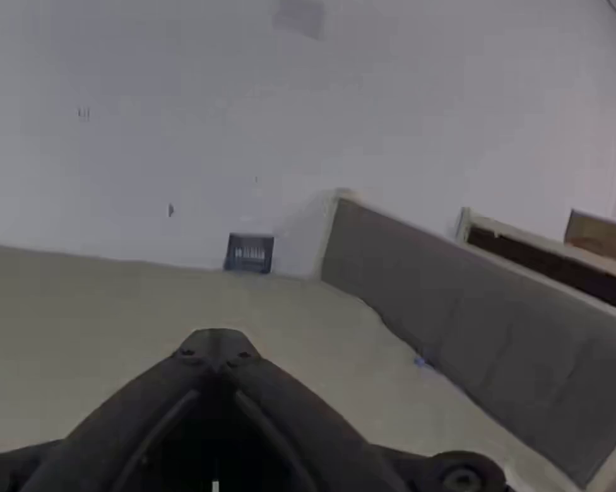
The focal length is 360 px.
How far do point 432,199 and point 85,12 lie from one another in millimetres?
1612

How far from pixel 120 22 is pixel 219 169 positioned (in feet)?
1.98

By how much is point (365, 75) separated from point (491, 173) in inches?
38.27

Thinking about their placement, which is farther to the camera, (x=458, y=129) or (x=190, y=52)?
(x=458, y=129)

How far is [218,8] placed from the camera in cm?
98.3

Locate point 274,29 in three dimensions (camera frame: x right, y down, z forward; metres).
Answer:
(-0.087, -0.749, 1.093)

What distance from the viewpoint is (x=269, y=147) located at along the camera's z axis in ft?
4.00

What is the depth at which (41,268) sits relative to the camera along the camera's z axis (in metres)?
0.82

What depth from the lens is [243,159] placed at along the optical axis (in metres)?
1.19

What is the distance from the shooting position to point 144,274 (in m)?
1.02

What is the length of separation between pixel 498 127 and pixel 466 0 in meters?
0.68

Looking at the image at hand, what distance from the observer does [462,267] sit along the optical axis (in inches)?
31.47

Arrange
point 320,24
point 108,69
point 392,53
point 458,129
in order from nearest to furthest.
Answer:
point 108,69 → point 320,24 → point 392,53 → point 458,129

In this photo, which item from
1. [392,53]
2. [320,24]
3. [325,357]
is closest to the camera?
[325,357]

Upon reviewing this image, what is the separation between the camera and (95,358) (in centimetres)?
58.1

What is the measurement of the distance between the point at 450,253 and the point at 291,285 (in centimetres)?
55.5

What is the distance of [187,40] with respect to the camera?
977 millimetres

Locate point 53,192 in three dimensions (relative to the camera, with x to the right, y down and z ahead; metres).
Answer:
(-0.805, -0.146, 0.938)

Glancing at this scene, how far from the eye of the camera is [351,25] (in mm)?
1216

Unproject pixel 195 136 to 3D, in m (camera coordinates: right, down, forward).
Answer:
(-0.364, -0.356, 1.093)

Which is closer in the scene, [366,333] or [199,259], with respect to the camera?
[366,333]

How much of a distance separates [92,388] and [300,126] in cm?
106.0

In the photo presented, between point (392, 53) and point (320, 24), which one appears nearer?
point (320, 24)
